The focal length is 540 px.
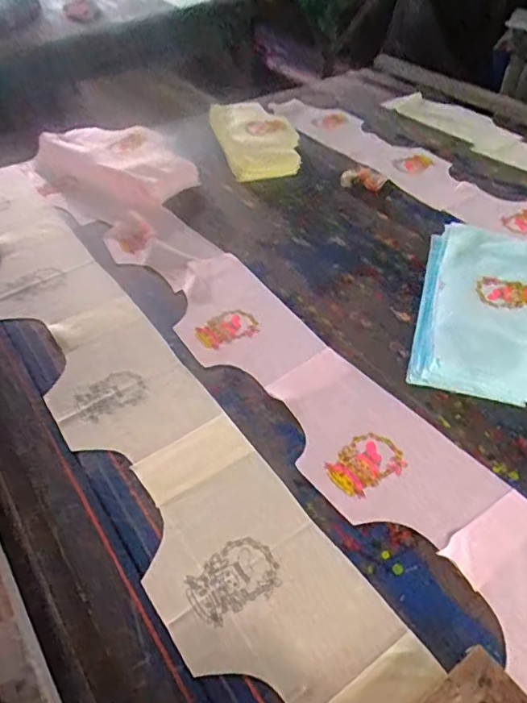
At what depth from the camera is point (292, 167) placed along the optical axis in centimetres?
100.5

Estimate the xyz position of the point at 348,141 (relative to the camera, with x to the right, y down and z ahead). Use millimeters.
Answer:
(171, -423, 1096)

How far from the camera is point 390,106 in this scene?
123.2 centimetres

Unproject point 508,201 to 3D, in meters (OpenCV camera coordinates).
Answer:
(0.420, -0.257, 0.935)

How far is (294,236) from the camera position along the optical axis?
0.876 m

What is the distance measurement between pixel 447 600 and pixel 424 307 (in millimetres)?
367

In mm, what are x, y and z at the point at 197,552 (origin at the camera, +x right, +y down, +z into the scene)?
(-63, 192, 519)

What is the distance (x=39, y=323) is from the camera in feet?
2.417

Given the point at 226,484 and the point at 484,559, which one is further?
the point at 226,484

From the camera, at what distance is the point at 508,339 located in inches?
25.88

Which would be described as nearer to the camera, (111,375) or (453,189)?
(111,375)

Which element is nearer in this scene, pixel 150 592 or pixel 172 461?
pixel 150 592

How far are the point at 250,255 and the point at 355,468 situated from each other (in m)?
0.400

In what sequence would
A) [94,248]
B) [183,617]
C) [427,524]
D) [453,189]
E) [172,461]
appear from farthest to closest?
[453,189]
[94,248]
[172,461]
[427,524]
[183,617]

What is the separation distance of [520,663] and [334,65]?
2.173 metres

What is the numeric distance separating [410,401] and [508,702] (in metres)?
0.321

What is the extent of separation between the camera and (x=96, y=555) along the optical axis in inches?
20.87

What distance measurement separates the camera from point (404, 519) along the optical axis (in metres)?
0.537

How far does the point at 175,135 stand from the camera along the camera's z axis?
101.3 cm

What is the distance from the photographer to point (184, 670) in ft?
1.477

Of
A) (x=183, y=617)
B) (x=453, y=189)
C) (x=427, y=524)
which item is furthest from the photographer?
(x=453, y=189)

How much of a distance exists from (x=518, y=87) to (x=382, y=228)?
1102 mm

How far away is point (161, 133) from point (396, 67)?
71.2 cm
